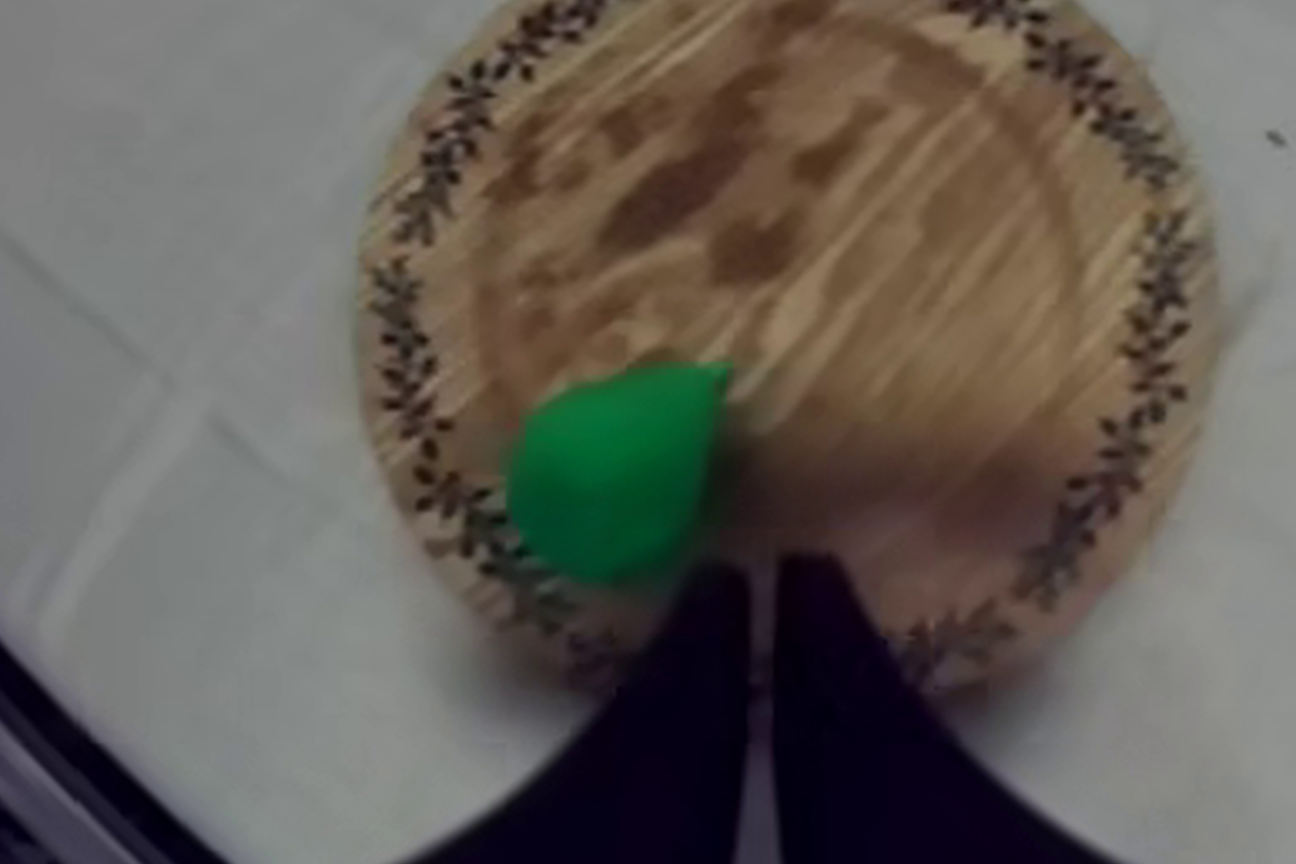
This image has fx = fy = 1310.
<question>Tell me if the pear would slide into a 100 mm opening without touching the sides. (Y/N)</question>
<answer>Y</answer>
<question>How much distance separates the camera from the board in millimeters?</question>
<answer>about 464 mm</answer>
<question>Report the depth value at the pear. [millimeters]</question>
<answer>about 382 mm</answer>
